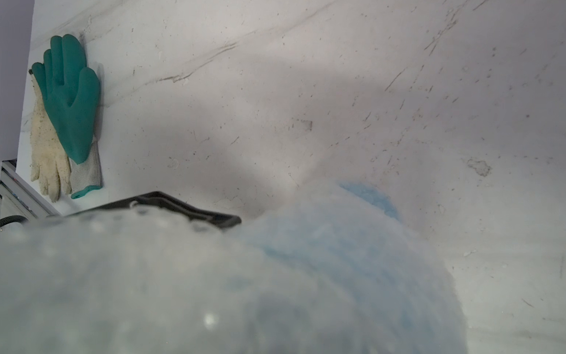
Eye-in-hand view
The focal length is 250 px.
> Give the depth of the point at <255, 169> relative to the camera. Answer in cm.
approx. 25.4 centimeters
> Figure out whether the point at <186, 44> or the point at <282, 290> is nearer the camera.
the point at <282, 290>
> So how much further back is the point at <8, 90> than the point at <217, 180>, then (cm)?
approx. 15.6 centimeters
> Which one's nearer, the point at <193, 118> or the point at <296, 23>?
the point at <296, 23>
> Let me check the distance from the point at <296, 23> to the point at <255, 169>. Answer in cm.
approx. 13.7 centimeters
